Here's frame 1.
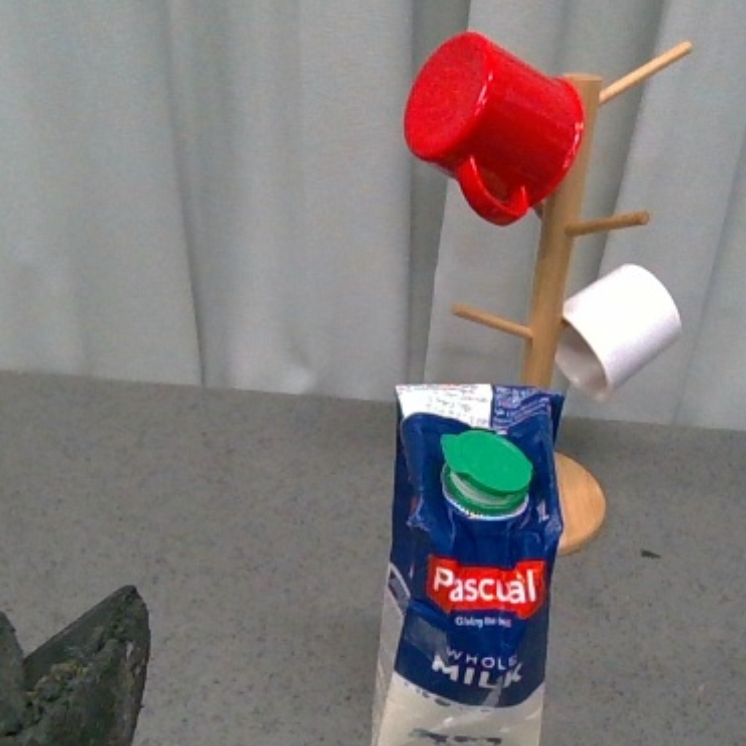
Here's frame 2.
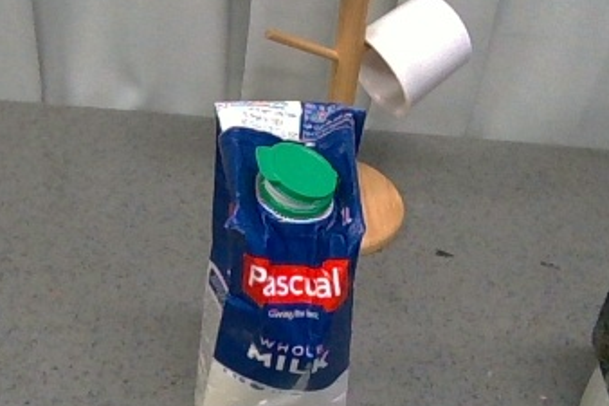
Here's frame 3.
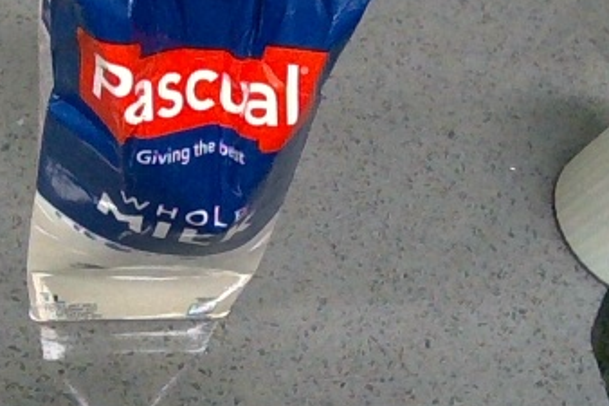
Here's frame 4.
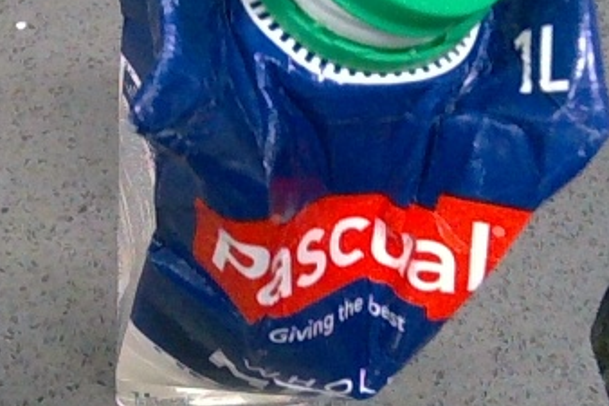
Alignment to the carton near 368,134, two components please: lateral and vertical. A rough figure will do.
Right: 0 in, up: 1 in
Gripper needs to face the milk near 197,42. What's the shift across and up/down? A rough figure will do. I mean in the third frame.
Left: 1 in, up: 1 in
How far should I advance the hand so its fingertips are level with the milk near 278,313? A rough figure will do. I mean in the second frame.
Approx. 5 in
